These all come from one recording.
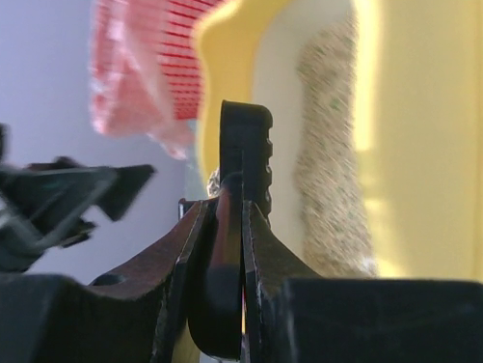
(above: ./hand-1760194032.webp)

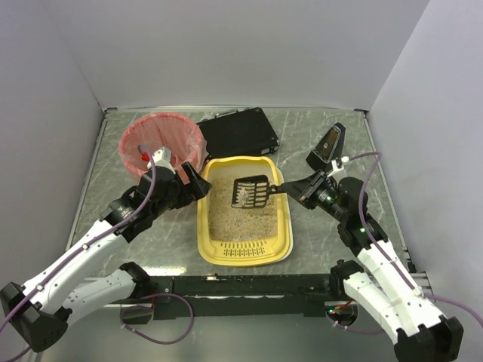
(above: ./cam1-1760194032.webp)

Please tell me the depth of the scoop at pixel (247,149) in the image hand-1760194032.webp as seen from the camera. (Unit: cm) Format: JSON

{"value_cm": 18.9}

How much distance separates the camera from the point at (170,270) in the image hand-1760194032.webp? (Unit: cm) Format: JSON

{"value_cm": 8.2}

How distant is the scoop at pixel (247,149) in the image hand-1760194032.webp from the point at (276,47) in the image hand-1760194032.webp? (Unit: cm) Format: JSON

{"value_cm": 27.0}

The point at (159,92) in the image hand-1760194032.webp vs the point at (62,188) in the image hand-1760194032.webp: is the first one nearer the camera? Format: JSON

{"value": false}

